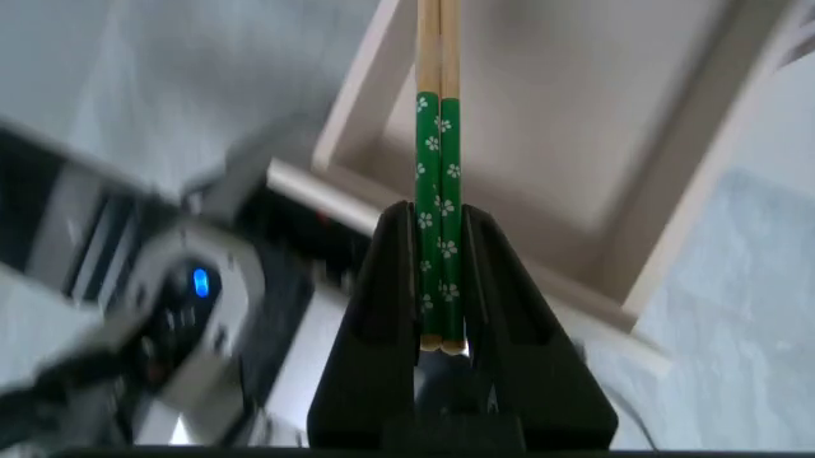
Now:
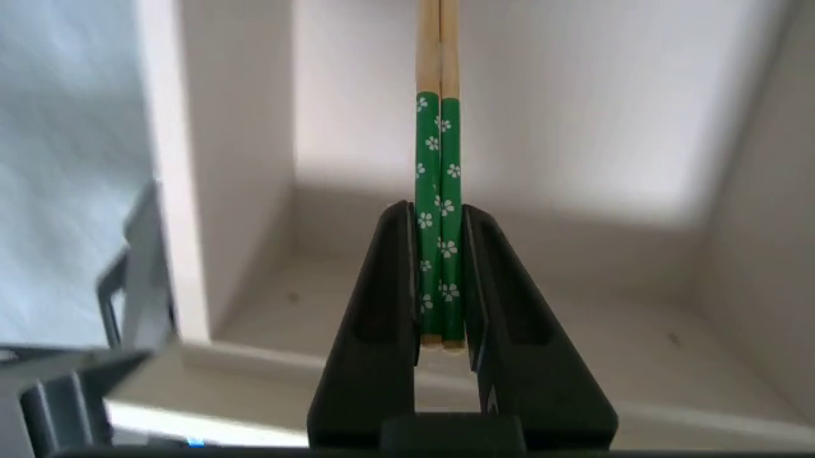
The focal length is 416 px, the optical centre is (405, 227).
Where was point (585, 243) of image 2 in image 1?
[537, 218]
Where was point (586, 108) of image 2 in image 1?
[558, 136]
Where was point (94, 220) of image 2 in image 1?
[181, 145]
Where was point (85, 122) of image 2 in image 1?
[215, 74]
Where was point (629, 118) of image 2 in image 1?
[580, 149]
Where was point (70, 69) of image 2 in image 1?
[225, 37]
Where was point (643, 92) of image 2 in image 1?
[591, 136]
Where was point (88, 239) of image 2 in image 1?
[167, 158]
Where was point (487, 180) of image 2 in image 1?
[490, 159]
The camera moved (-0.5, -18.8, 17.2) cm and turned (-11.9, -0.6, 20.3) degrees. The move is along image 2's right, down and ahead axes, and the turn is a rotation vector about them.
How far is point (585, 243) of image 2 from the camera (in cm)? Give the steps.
Same point in image 1: (537, 218)
Lens distortion: small
Without the rotation = (537, 218) rotated by (11.9, 0.6, -20.3) degrees = (519, 83)
Disparity in y = 83 - 243 = -160 px
Pixels from centre = 83 - 227 = -144 px
Depth = (focal length · move down - pixels from centre · move ahead) / disparity = (416 · (-18.8) - (-144) · 17.2) / (-160) = (-7820.8 - (-2476.8)) / (-160) = -5344 / (-160) = 33.4 cm
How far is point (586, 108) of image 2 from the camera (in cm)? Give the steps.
Same point in image 1: (558, 136)
Lens distortion: small
Without the rotation = (558, 136) rotated by (11.9, 0.6, -20.3) degrees = (515, -13)
Disparity in y = -13 - 108 = -121 px
Pixels from centre = -13 - 227 = -240 px
Depth = (focal length · move down - pixels from centre · move ahead) / disparity = (416 · (-18.8) - (-240) · 17.2) / (-121) = (-7820.8 - (-4128)) / (-121) = -3692.8 / (-121) = 30.5 cm
